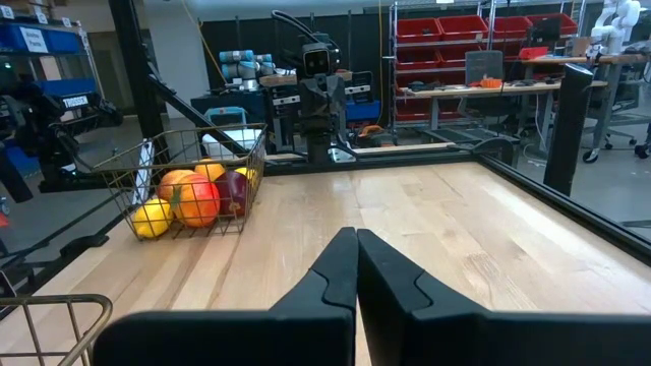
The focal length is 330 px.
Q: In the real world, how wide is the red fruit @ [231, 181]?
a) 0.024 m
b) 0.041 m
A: b) 0.041 m
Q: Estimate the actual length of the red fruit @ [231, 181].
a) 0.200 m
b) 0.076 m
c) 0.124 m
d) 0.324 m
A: b) 0.076 m
